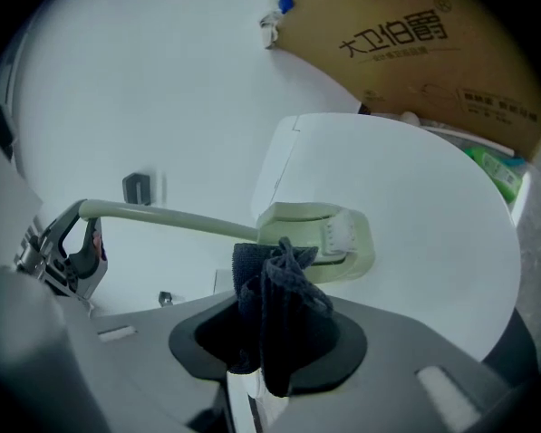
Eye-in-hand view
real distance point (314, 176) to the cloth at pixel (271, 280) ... 24.0 centimeters
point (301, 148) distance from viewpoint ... 32.0 centimeters
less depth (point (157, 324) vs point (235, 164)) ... point (157, 324)
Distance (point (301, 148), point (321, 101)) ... 47.3 centimeters
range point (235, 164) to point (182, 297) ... 141.0 centimeters
